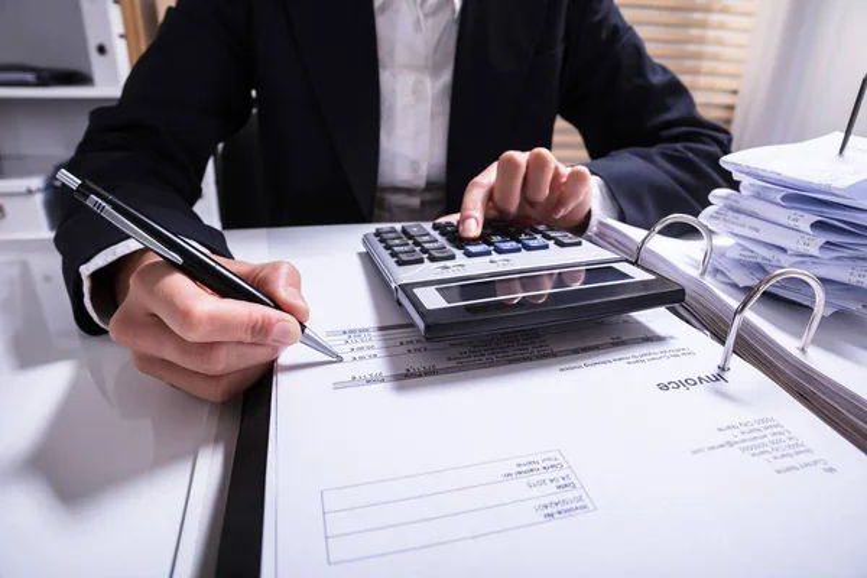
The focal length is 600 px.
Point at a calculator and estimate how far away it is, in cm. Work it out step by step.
Pixel: (507, 276)
Edge pixels: (377, 268), (684, 291)
Apparent span = √((684 − 377)² + (291 − 268)²) = 308 px
Physical span ≈ 15.1 cm
Distance from the camera = focal length × physical span ÷ apparent span = 600 × 15.1 ÷ 308 = 29.4 cm
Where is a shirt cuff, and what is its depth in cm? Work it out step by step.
Pixel: (103, 292)
Edge pixels: (84, 307), (187, 239)
Apparent span = √((187 − 84)² + (307 − 239)²) = 123 px
Physical span ≈ 6.1 cm
Distance from the camera = focal length × physical span ÷ apparent span = 600 × 6.1 ÷ 123 = 29.8 cm
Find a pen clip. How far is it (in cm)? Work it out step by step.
Pixel: (132, 230)
Edge pixels: (87, 198), (179, 263)
Apparent span = √((179 − 87)² + (263 − 198)²) = 113 px
Physical span ≈ 4.6 cm
Distance from the camera = focal length × physical span ÷ apparent span = 600 × 4.6 ÷ 113 = 24.4 cm
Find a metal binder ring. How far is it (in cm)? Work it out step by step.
Pixel: (757, 295)
Edge pixels: (726, 338), (821, 283)
Apparent span = √((821 − 726)² + (338 − 283)²) = 110 px
Physical span ≈ 4.7 cm
Distance from the camera = focal length × physical span ÷ apparent span = 600 × 4.7 ÷ 110 = 25.6 cm
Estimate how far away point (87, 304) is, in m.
0.29
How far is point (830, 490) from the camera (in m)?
0.19
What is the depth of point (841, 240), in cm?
30.1
